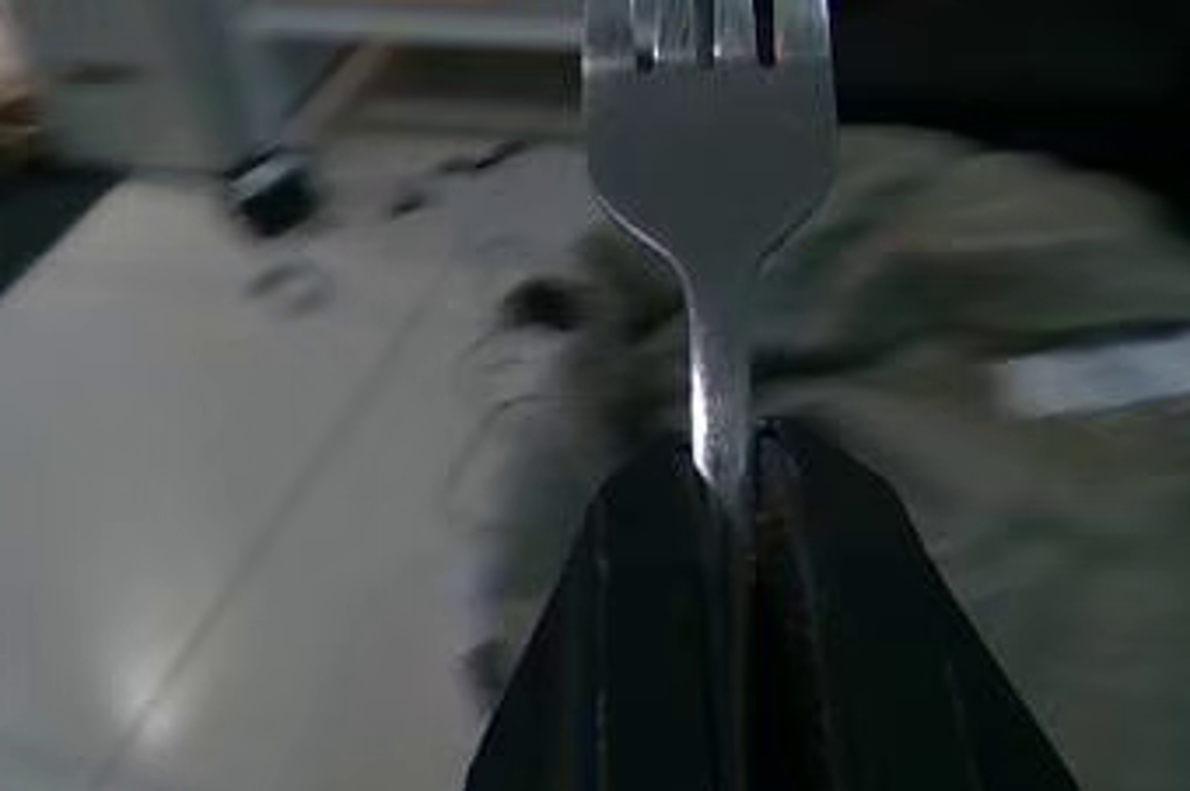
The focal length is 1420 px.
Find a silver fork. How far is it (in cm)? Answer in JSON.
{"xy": [712, 134], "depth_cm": 12.4}
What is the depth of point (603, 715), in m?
0.07
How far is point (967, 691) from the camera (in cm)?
7.6
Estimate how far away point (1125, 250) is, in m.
0.56
